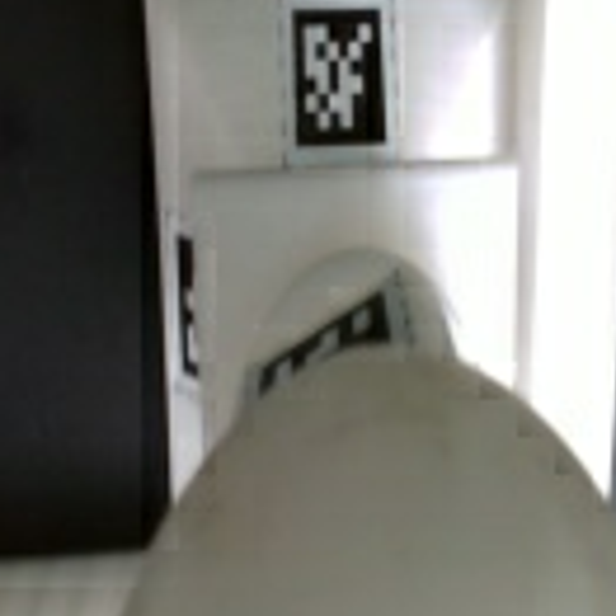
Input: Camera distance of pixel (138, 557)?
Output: About 7.9 inches
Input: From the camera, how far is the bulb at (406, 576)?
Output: About 2.4 inches
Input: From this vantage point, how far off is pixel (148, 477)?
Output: About 7.9 inches
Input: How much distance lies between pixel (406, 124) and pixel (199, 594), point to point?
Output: About 4.9 inches
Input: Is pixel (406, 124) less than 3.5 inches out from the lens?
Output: No
